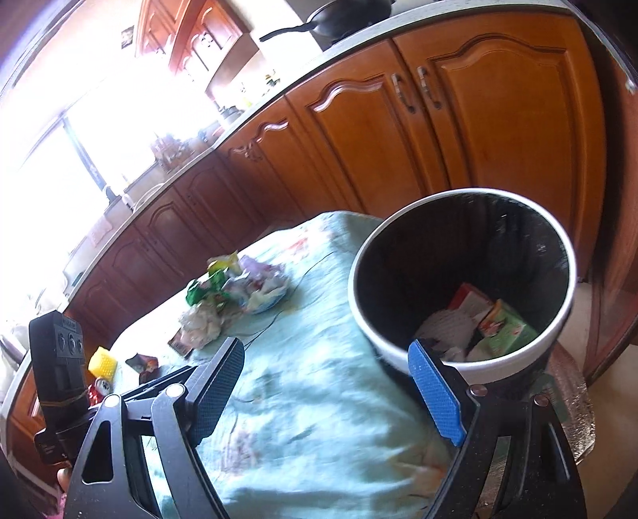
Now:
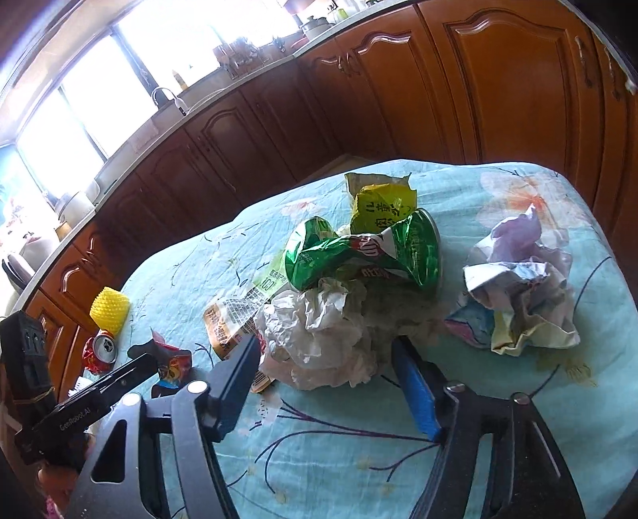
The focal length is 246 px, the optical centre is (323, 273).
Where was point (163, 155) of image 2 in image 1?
[120, 248]
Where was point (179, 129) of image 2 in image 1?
[130, 225]
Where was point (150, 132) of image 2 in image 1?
[104, 227]
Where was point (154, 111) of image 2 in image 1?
[106, 207]
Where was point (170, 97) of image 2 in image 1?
[117, 193]
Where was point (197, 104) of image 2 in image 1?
[141, 199]
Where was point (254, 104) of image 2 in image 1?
[187, 196]
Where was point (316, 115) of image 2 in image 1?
[239, 197]
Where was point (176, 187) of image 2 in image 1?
[133, 276]
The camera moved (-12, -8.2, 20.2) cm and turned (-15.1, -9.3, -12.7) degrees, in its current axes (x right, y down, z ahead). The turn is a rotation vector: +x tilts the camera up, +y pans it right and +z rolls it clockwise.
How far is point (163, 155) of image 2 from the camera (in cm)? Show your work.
Same point in image 1: (120, 248)
Lens distortion: too large to triangulate
Depth ≈ 99.6 cm
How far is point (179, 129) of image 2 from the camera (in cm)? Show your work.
Same point in image 1: (130, 225)
Lens distortion: too large to triangulate
Depth ≈ 95.9 cm
